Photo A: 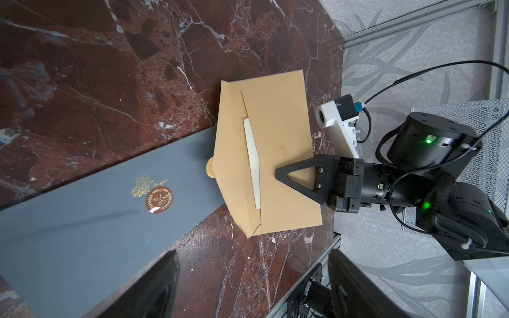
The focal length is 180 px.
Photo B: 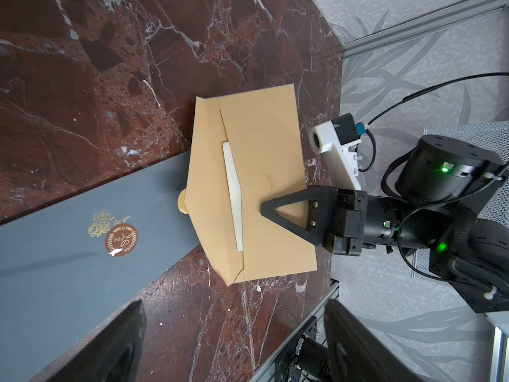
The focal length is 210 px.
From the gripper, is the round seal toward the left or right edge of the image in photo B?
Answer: left
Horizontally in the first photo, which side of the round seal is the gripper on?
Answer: right
